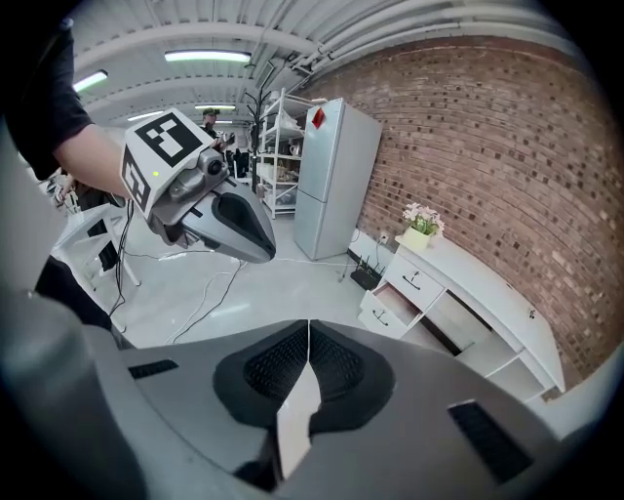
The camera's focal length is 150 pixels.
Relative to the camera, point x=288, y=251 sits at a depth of 1.77 meters.
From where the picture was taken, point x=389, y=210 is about 1.36 meters away.
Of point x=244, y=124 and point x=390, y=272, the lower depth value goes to point x=390, y=272.
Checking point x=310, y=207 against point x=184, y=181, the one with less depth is point x=184, y=181.
